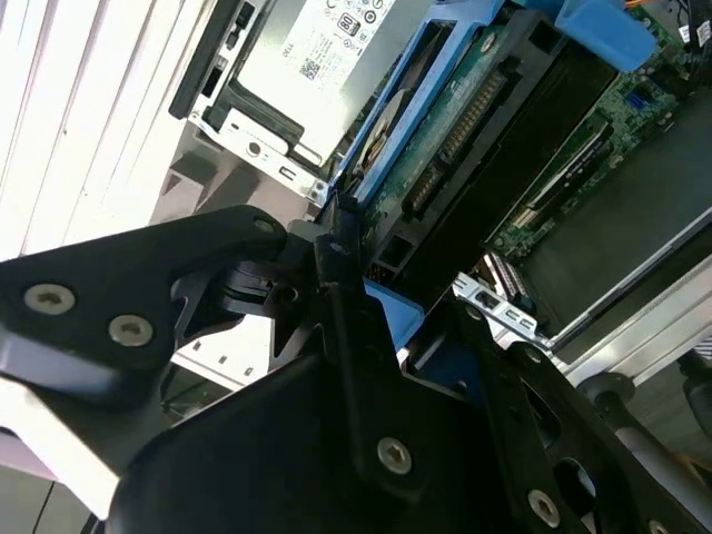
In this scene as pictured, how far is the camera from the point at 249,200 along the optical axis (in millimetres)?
482

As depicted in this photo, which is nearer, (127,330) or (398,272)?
(127,330)

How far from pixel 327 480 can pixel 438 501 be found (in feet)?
0.060

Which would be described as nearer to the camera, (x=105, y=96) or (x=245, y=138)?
(x=245, y=138)

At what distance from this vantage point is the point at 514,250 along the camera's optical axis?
1.610 ft

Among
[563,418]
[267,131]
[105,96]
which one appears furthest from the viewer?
[105,96]

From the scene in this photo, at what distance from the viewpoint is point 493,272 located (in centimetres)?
42.1

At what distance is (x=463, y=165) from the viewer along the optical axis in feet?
0.394

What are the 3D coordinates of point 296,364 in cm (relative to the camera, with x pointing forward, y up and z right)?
(8.4, -1.9, -1.1)

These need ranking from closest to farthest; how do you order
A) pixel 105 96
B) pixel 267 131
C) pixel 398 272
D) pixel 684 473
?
pixel 398 272
pixel 267 131
pixel 105 96
pixel 684 473

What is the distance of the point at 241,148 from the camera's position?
0.286 metres

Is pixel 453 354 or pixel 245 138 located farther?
pixel 245 138

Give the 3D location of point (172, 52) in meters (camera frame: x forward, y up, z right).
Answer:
(0.416, 0.201, -0.173)

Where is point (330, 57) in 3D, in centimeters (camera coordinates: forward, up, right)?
(26.9, 12.6, -1.4)

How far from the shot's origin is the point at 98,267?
7.9 centimetres

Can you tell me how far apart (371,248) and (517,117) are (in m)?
0.055

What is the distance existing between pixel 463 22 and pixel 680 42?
367 millimetres

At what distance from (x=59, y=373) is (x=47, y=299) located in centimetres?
1.2

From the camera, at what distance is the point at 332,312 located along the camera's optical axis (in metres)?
0.092

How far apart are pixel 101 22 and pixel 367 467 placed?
1.597ft

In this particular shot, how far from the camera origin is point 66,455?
6.4 centimetres

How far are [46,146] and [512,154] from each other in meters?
0.521

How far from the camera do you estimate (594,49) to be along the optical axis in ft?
0.326
